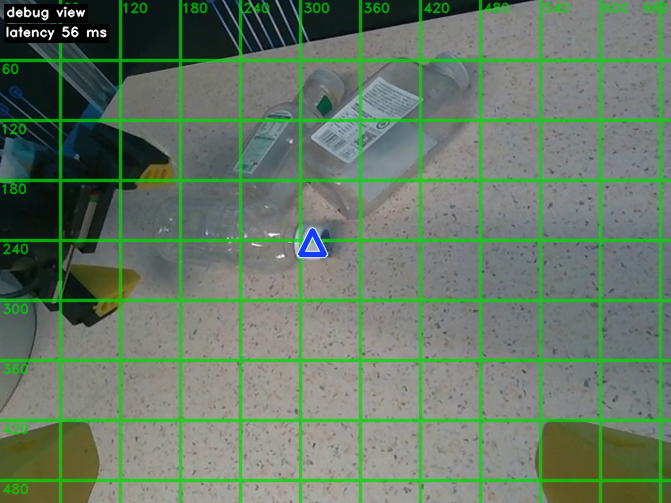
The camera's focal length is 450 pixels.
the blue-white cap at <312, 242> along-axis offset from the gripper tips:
27.2 centimetres
